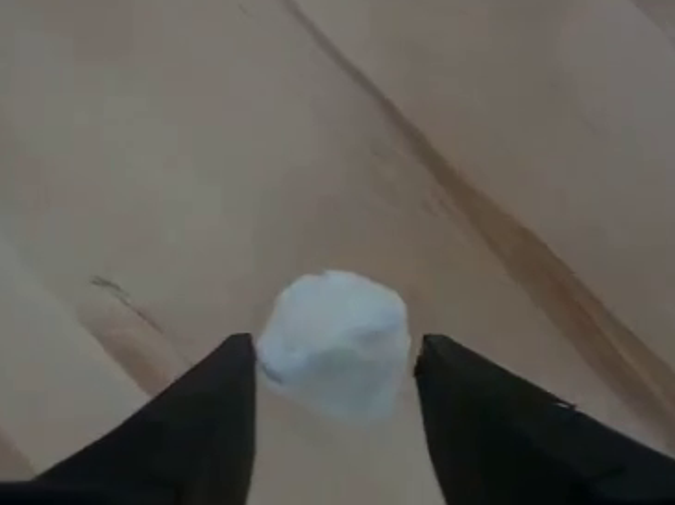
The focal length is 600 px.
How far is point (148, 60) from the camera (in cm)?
14.0
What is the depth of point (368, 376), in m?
0.117
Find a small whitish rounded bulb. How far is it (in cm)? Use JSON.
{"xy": [333, 343], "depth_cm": 11.2}
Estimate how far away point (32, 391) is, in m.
0.160
